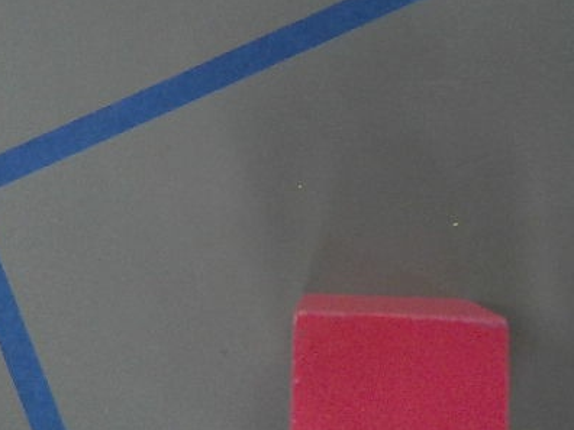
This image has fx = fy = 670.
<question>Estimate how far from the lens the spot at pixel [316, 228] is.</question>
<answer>around 18.3 cm</answer>
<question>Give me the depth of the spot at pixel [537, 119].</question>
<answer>around 18.0 cm</answer>
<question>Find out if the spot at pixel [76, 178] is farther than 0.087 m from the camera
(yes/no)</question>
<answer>yes</answer>
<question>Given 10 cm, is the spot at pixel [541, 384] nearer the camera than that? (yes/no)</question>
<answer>no</answer>
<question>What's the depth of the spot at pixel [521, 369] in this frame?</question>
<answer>around 18.1 cm</answer>
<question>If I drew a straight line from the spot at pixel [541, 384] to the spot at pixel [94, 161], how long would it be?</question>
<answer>around 13.5 cm</answer>
